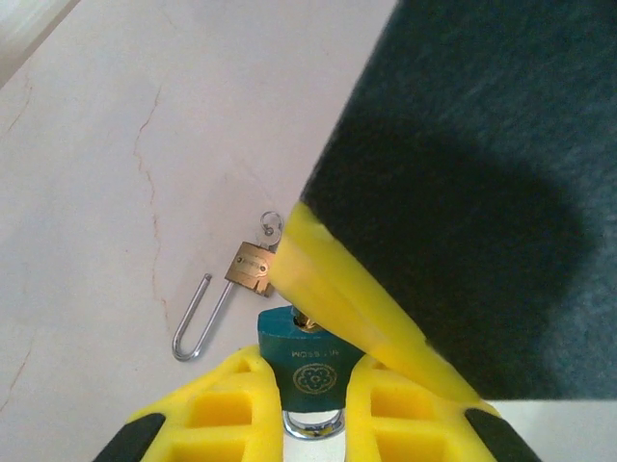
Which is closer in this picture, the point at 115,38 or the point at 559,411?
the point at 559,411

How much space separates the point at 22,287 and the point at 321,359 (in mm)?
303

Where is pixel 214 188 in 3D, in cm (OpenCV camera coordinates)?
(-6.7, -3.0, 27.0)

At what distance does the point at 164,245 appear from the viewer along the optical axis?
0.864ft

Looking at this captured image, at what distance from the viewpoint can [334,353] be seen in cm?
8.1

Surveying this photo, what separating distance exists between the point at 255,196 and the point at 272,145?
4.1cm

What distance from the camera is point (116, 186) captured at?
301 millimetres

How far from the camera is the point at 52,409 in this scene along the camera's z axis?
23.8 cm

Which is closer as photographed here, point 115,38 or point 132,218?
point 132,218

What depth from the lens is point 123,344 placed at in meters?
0.242

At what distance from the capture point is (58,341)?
0.845 ft

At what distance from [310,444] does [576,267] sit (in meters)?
0.185

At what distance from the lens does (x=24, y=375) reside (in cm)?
25.4

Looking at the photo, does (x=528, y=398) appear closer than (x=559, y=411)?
Yes

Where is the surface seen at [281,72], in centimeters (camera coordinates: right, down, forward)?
(-2.2, -12.4, 29.7)

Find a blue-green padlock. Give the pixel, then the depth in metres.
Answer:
(307, 346), 0.080 metres

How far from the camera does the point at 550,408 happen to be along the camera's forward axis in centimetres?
16.6

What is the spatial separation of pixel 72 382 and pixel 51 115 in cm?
26.4
